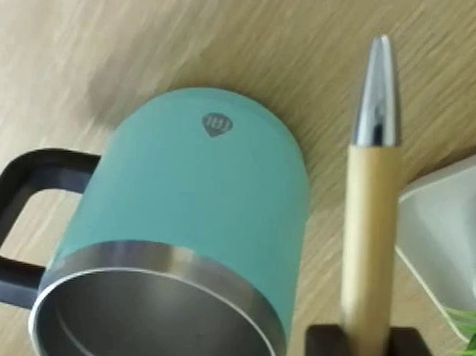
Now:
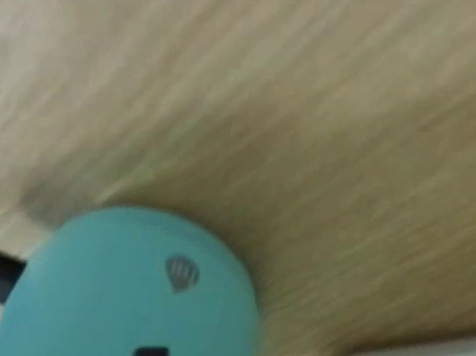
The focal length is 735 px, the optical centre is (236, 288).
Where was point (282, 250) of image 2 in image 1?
[324, 97]
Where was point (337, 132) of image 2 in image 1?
out of view
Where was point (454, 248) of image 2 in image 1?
[475, 52]
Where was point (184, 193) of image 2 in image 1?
[228, 66]
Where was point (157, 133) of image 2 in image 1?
[192, 16]
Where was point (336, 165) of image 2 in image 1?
[346, 1]
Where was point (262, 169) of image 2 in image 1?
[285, 24]
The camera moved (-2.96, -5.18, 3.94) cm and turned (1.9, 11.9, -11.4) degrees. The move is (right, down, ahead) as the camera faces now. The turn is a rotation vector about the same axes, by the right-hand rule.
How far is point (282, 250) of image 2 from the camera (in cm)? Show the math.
Match in image 1: (324, 97)
Lens distortion: small
With the camera's turn undone = (324, 97) rotated by (-1.9, -11.9, 11.4) degrees = (205, 130)
Shift in y = 130 - 250 = -120 px
Pixels from centre = 130 - 288 = -158 px
Depth = (focal length * move down - pixels from centre * move ahead) / shift = (735 * (-5.18) - (-158) * 3.94) / (-120) = (-3807.3 - (-622.52)) / (-120) = -3184.78 / (-120) = 26.5 cm
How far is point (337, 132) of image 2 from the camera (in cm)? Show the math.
Match in image 1: out of view, so can't triangulate
Estimated depth ≈ 23.0 cm
